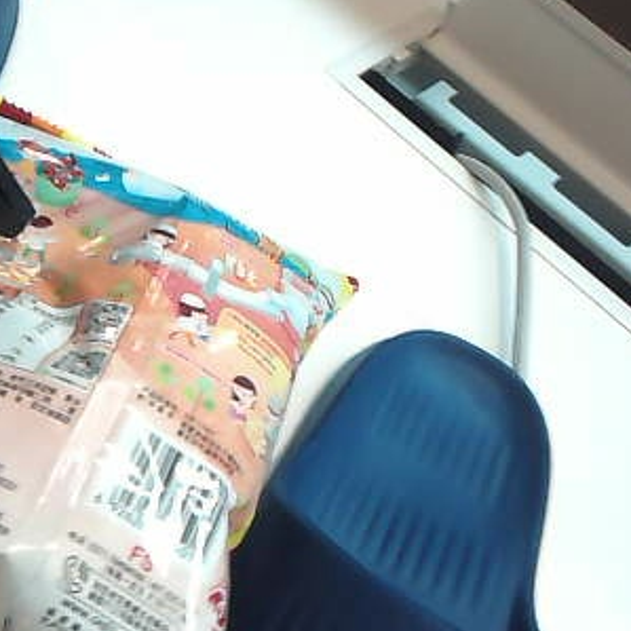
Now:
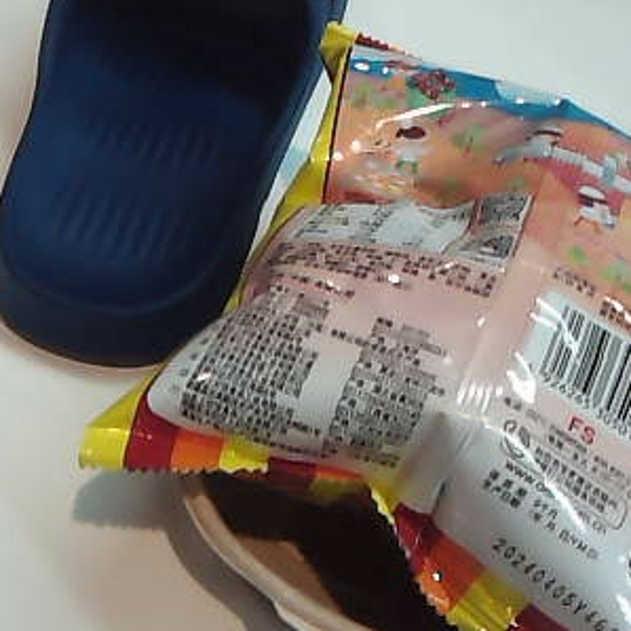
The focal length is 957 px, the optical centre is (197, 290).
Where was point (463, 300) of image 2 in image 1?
[43, 427]
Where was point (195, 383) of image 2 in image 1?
out of view
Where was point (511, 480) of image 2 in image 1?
[67, 615]
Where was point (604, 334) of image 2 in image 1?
[177, 456]
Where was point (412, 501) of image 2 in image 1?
out of view
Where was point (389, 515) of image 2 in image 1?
out of view
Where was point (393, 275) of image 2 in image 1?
out of view
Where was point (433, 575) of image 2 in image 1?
out of view
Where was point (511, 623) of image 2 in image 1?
out of view
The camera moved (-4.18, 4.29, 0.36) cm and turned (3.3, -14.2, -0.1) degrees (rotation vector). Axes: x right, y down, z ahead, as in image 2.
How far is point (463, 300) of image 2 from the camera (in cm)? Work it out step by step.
In image 1: (43, 427)
Lens distortion: small
With the camera's turn undone = (43, 427) rotated by (-3.3, 14.2, 0.1) degrees = (281, 482)
Parallax in x = 281 - 463 = -182 px
Pixels from centre = 281 - 197 = 84 px
Depth = (focal length * move right - pixels from centre * move ahead) / parallax = (957 * (-4.18) - 84 * 0.36) / (-182) = (-4000.26 - 30.24) / (-182) = -4030.5 / (-182) = 22.1 cm
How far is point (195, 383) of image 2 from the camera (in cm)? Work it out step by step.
In image 1: out of view, so can't triangulate
Depth by eye ~ 22.1 cm
